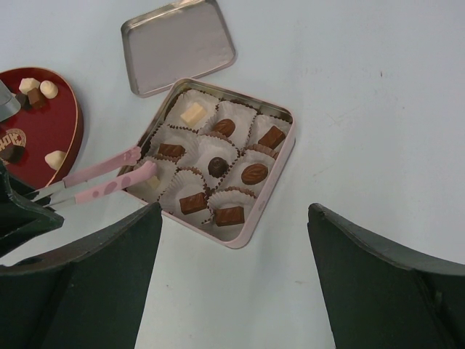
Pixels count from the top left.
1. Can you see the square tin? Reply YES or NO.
YES.
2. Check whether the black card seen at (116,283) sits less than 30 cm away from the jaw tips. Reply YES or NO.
No black card in view.
